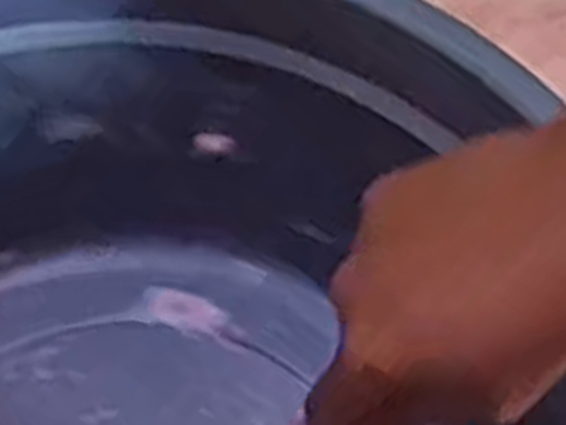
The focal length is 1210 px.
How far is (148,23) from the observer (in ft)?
1.669

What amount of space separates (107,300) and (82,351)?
1.21 inches

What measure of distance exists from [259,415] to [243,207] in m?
0.099

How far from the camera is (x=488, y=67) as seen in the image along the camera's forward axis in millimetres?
451

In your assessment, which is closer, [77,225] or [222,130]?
[222,130]

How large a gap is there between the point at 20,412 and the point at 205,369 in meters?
0.090

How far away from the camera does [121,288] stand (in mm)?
602

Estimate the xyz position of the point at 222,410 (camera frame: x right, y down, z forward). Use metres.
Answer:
(-0.029, 0.093, 0.563)

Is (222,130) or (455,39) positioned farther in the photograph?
(222,130)

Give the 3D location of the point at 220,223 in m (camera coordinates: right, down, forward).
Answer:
(-0.030, 0.006, 0.586)

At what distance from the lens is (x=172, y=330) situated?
0.589 metres

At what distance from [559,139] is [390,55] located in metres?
0.135

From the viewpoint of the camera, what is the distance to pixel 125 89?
1.758 ft

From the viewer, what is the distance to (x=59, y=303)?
23.56 inches

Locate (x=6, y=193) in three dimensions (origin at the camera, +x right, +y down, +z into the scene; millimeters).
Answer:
(-131, -9, 571)

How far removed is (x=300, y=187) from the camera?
1.829 ft

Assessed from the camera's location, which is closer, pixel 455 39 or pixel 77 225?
pixel 455 39

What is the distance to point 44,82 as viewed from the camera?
0.530 metres

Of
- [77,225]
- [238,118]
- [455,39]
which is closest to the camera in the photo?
[455,39]

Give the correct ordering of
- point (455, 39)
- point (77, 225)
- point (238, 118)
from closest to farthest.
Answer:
point (455, 39) < point (238, 118) < point (77, 225)

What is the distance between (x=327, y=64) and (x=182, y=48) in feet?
0.208

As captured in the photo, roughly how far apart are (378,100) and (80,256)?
0.193 meters

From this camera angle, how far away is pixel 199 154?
0.556 m
